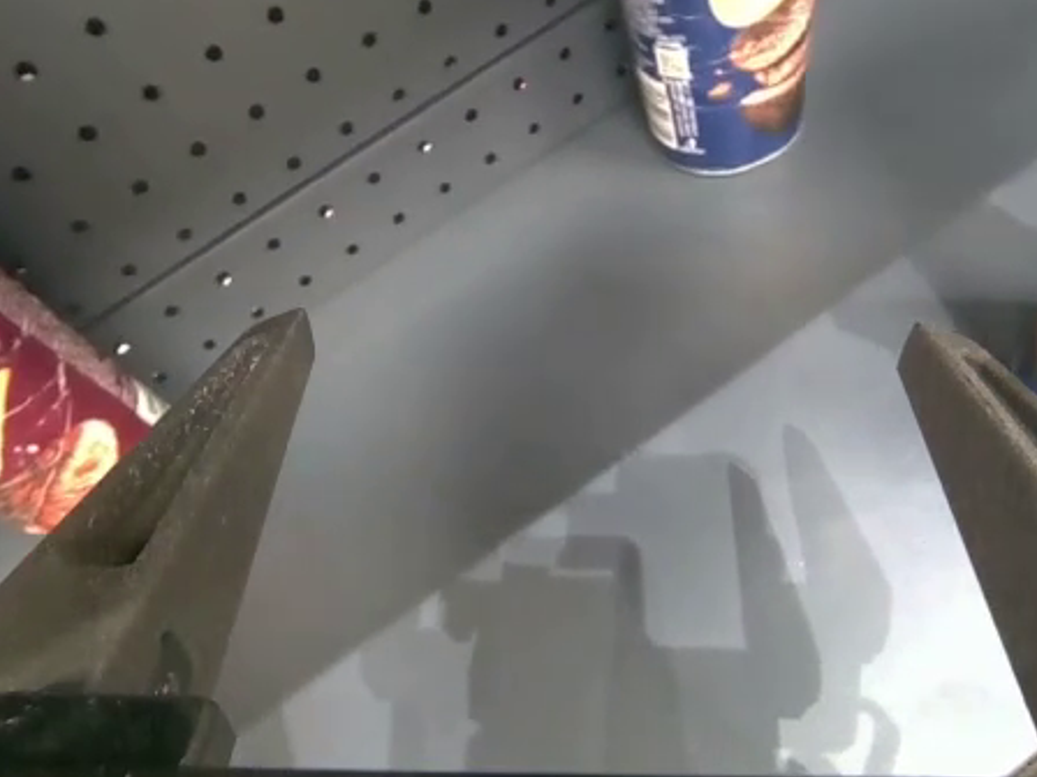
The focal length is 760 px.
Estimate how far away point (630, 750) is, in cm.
22.3
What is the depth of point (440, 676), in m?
0.25
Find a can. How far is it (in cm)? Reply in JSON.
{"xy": [718, 15], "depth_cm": 26.5}
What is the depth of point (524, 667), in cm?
24.2
